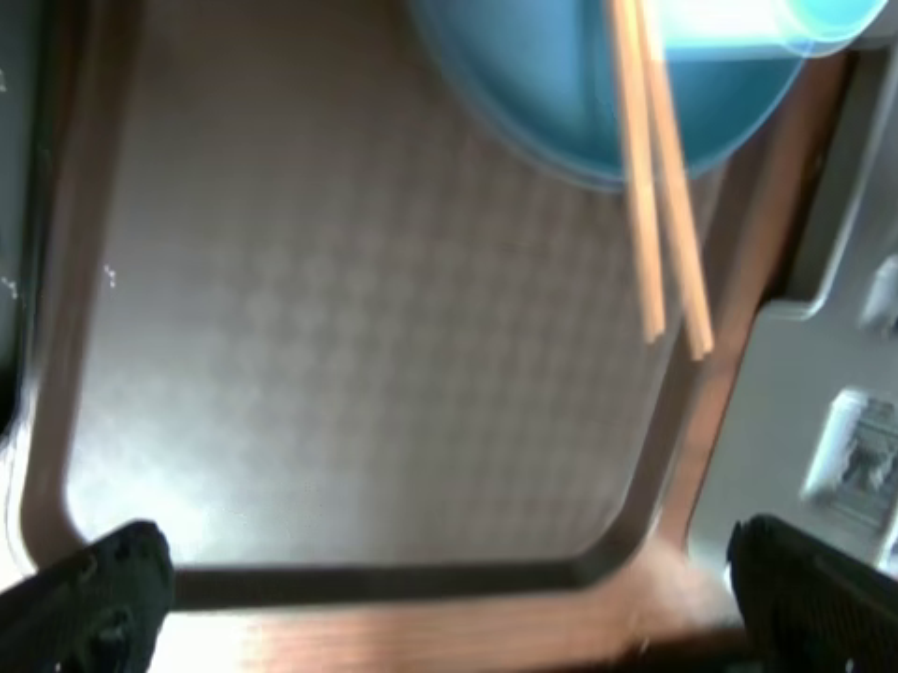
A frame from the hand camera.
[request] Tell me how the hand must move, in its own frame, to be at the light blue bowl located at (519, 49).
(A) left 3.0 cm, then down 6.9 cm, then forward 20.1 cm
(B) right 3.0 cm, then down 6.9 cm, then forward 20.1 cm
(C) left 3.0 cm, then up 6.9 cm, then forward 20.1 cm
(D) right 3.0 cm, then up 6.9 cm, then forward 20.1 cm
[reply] D
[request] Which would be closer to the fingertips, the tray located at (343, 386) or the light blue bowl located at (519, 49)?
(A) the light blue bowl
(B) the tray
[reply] B
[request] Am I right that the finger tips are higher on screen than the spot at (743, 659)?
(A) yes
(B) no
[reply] A
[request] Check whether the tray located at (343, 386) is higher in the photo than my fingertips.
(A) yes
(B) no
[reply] A
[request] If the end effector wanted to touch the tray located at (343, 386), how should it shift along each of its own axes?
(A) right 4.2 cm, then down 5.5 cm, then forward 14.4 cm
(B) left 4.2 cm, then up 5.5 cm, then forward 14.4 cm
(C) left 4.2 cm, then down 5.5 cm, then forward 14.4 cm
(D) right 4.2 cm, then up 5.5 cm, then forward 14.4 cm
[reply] C
